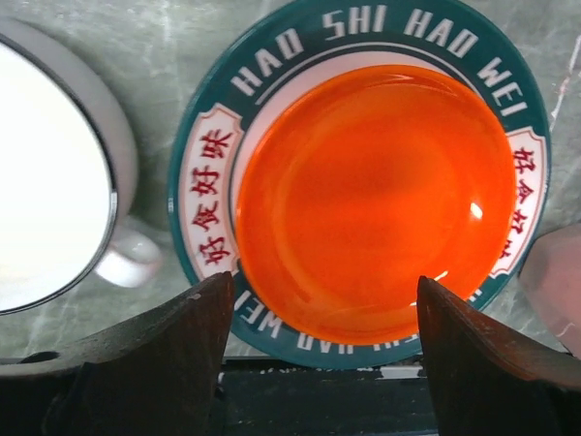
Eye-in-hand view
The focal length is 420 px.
right or left: which way should the white cup at (36, 152) be moved, in this photo, to come into line with the gripper? right
Across the image, toward the white cup at (36, 152), which way does the plate at (318, 39) need to go? Left or right? left
On the screen, to get to the white cup at (36, 152), which vertical direction does the plate at (318, 39) need to take? down
